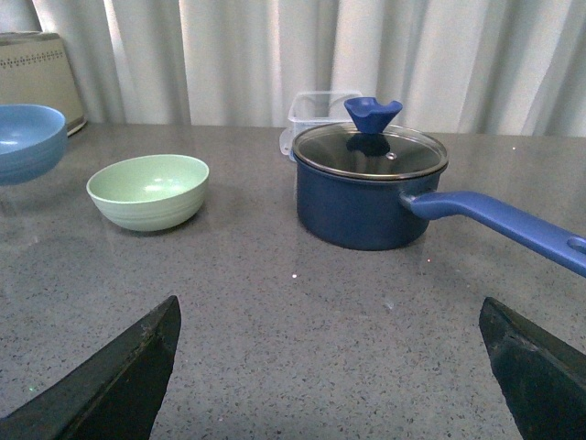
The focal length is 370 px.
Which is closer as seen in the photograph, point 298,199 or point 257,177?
point 298,199

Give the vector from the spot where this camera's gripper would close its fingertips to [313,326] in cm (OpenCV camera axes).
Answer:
(0.9, 6.1, 19.8)

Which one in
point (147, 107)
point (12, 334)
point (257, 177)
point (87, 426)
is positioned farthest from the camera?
point (147, 107)

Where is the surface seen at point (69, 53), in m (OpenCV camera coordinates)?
(-0.461, -0.351, 0.742)

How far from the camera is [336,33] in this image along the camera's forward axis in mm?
683

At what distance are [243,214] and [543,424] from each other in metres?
0.40

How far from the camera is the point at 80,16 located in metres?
0.72

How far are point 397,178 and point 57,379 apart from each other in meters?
0.32

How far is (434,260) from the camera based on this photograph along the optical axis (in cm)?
37.6

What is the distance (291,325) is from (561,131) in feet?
2.59

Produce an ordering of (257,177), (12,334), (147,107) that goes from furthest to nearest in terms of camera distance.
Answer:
(147,107), (257,177), (12,334)

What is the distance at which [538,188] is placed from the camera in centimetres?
53.3

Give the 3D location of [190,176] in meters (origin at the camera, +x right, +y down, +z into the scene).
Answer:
(-0.132, -0.062, 0.471)

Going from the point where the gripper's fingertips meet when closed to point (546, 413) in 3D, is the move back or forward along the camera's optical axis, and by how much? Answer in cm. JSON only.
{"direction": "back", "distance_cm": 2.3}

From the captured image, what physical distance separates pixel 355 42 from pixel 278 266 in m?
0.51

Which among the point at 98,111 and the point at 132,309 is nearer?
the point at 132,309

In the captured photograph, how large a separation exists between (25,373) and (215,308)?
14.2cm

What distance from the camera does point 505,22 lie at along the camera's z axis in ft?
2.22

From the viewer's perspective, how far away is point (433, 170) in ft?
1.17

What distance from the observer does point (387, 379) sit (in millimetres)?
257

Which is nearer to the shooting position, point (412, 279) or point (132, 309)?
point (132, 309)

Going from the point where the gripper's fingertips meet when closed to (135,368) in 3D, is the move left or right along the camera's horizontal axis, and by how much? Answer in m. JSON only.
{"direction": "left", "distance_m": 0.041}

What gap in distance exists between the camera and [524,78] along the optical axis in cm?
70.6

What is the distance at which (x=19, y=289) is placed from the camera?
0.34 meters

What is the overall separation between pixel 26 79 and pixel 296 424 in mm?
719

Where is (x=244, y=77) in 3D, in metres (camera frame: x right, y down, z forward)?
(-0.102, -0.310, 0.768)

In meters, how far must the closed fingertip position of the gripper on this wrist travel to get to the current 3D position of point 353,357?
0.19
